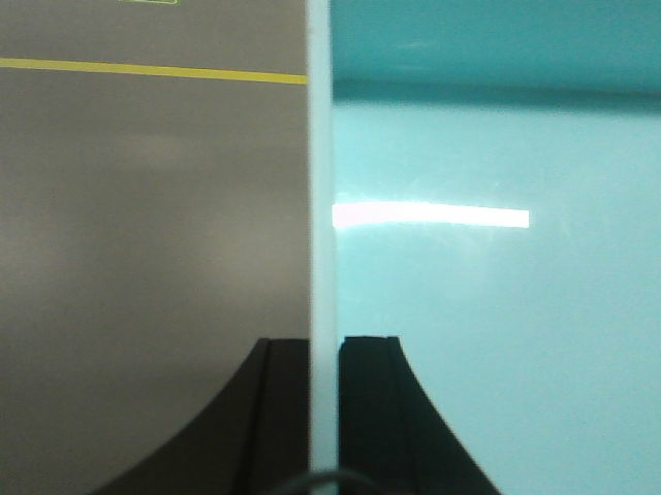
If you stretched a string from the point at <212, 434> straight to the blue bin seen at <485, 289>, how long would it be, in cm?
Straight line: 15.7 cm.

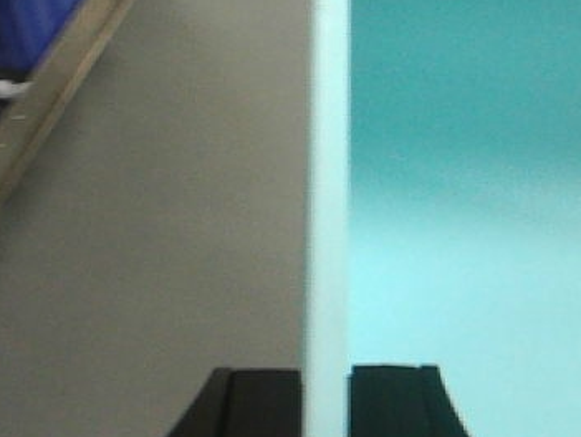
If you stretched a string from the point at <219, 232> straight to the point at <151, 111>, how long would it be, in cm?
Straight line: 32.4 cm.

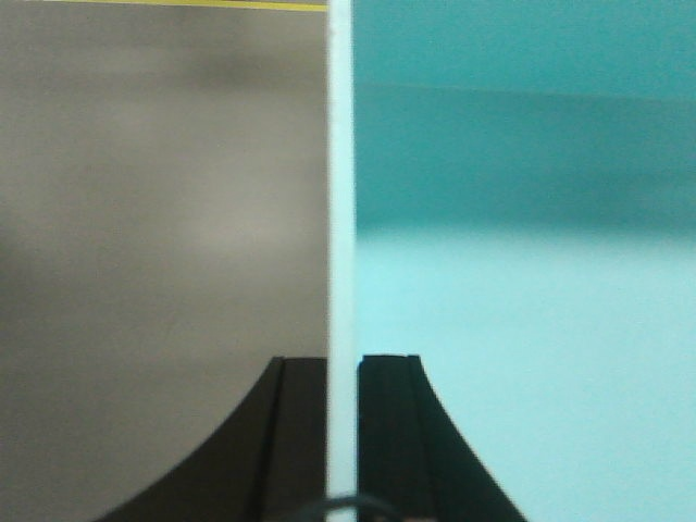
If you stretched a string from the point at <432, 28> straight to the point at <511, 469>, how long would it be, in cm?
Straight line: 23.7 cm.

